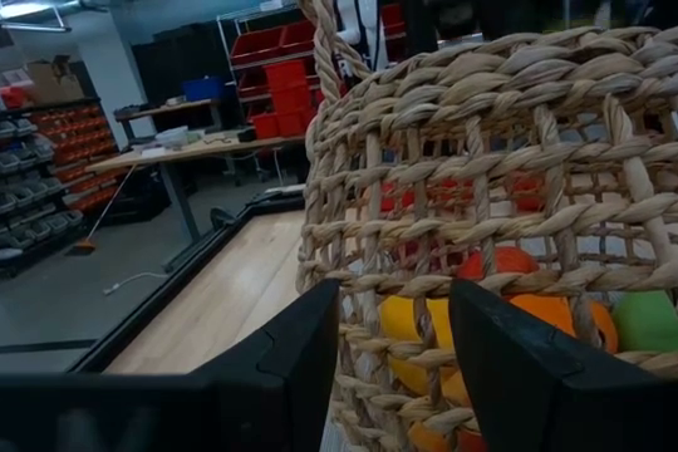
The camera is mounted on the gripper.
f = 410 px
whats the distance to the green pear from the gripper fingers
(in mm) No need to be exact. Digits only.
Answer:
215
